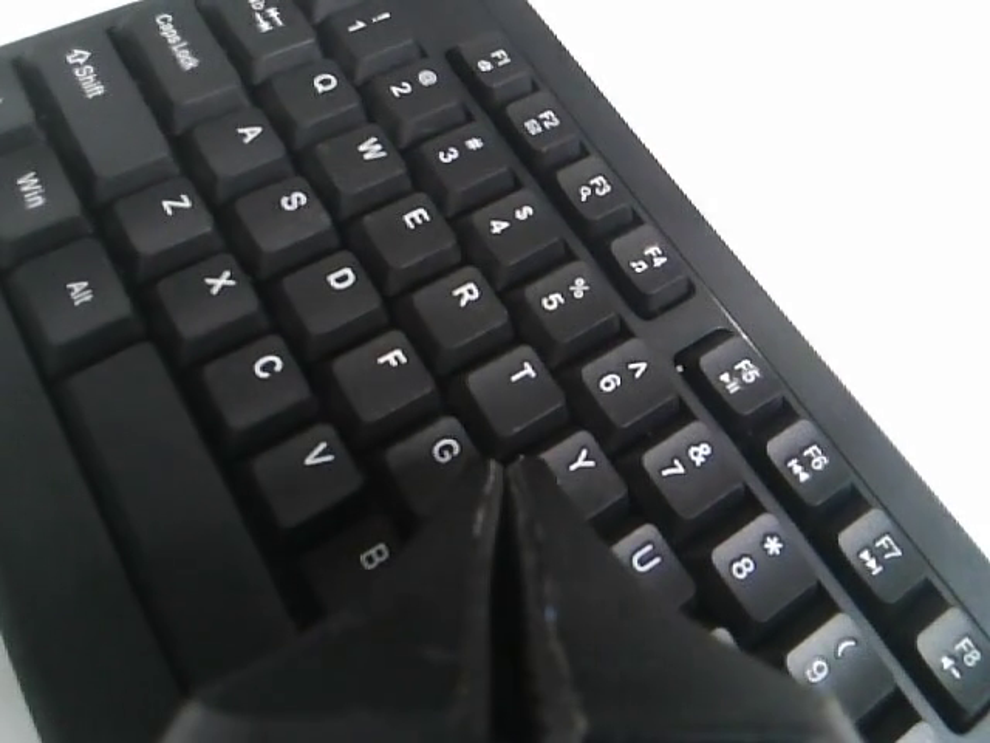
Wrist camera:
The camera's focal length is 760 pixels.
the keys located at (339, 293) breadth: 1.7 cm
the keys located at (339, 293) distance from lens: 13.9 cm
